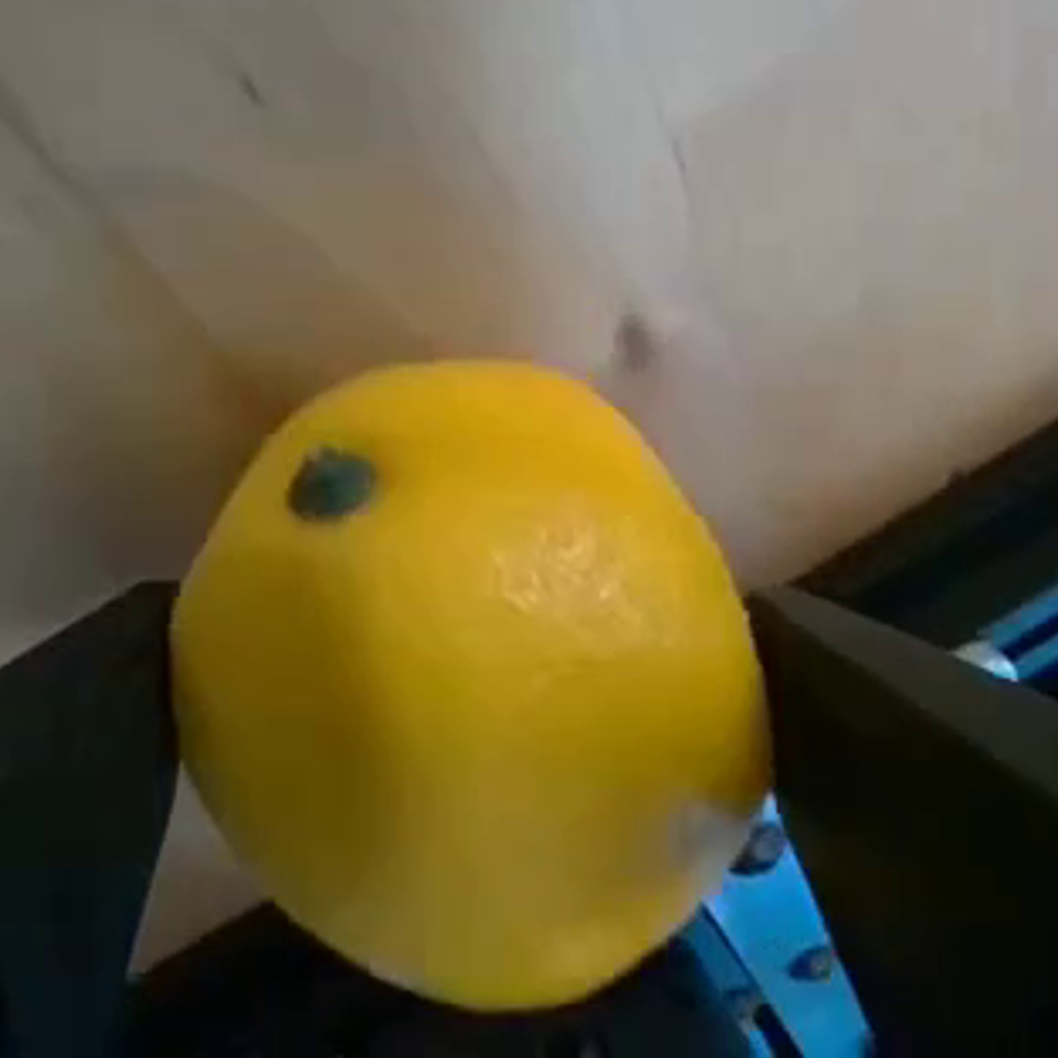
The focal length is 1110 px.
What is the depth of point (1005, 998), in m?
0.07
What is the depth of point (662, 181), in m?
0.09
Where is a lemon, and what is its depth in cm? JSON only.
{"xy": [466, 673], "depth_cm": 7.9}
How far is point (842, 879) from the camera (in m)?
0.09
